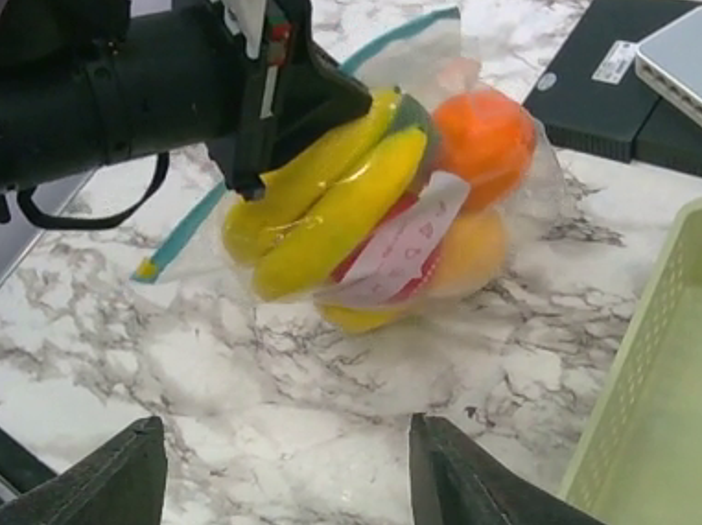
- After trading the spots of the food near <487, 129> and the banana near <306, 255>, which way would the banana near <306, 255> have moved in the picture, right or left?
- right
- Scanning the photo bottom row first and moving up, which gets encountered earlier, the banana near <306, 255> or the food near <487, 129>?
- the banana
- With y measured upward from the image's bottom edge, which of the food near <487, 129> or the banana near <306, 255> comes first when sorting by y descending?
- the food
